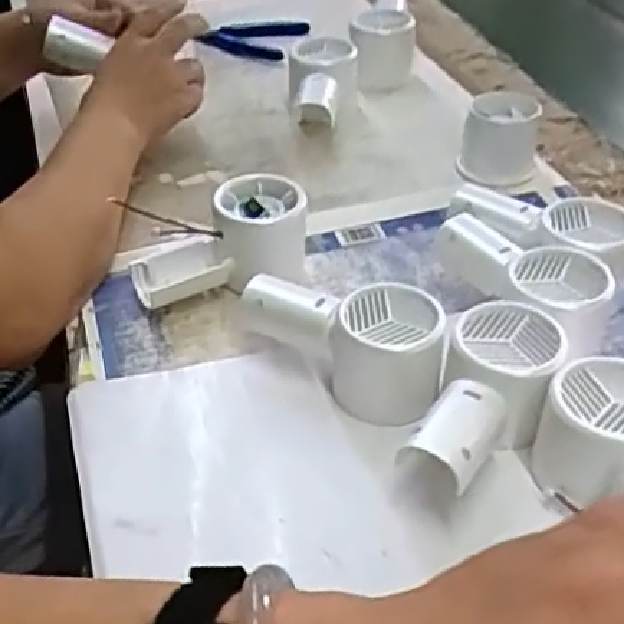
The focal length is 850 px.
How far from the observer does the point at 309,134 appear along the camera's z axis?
718 mm

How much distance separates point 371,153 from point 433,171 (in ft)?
0.183

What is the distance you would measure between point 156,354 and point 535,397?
21.7cm

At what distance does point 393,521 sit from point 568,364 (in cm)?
11.5

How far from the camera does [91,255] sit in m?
0.522

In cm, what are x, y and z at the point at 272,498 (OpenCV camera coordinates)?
(-2.0, 9.3, 42.3)

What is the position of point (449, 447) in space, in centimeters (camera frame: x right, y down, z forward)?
(6.3, 6.2, 39.3)

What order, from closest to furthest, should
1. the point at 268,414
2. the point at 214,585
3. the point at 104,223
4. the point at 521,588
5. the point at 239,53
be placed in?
the point at 521,588, the point at 214,585, the point at 268,414, the point at 104,223, the point at 239,53

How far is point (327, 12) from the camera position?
3.014 ft

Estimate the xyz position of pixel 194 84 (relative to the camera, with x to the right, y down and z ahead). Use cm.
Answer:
(-9.2, -17.8, 66.9)

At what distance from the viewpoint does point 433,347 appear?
0.440m

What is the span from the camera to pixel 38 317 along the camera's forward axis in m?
0.466

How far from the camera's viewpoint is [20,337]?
466 mm

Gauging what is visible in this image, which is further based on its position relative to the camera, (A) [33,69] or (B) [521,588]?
(A) [33,69]

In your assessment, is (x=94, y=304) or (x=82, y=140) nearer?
(x=94, y=304)

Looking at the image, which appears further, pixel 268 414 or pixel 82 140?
pixel 82 140

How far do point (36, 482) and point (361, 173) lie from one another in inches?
14.77

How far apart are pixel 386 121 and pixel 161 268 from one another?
0.289 meters

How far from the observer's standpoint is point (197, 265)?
0.529 m

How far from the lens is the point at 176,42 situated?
0.663m

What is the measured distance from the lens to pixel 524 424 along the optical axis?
0.432m

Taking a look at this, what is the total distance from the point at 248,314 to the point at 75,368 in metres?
0.108

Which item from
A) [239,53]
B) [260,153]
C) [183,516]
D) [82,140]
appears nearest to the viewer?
[183,516]
